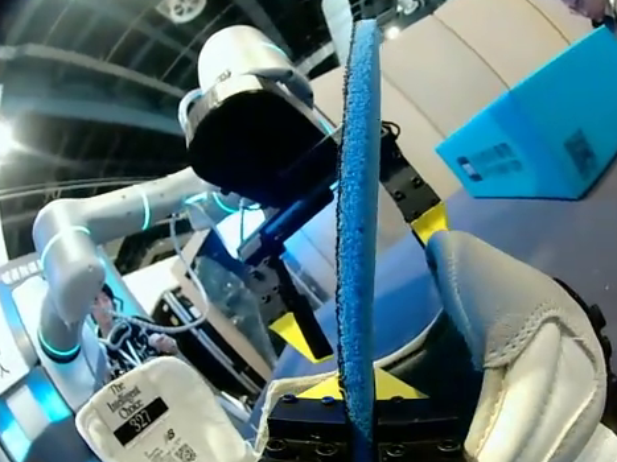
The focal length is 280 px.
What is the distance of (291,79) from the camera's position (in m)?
0.212

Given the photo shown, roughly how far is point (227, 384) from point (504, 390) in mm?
2943

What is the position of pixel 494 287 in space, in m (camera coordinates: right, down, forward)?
(0.051, 0.015, 0.063)

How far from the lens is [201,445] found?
101 mm

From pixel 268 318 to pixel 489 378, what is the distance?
13.8 cm

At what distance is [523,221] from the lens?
273 millimetres

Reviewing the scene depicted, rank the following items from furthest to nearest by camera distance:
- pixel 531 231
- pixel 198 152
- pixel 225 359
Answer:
1. pixel 225 359
2. pixel 531 231
3. pixel 198 152

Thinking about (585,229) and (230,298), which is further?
(230,298)

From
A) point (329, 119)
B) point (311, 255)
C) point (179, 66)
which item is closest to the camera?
point (329, 119)

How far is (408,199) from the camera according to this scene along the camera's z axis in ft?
0.439

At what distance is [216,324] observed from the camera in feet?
8.477

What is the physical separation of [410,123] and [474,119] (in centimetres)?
183.6

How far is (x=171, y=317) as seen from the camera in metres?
2.563

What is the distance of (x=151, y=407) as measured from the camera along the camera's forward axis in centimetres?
10.2

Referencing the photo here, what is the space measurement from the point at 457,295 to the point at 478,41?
266.3 cm

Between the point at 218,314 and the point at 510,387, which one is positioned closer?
the point at 510,387

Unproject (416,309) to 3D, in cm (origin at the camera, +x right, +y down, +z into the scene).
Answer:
(14.1, 10.3, 33.6)

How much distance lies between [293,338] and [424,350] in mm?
82

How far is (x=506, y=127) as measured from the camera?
0.814 ft

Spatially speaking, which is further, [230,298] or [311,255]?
[230,298]

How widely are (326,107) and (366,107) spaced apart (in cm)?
200.4

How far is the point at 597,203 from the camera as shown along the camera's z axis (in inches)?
6.28

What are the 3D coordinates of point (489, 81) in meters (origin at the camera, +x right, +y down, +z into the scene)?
(1.398, -1.331, 1.716)
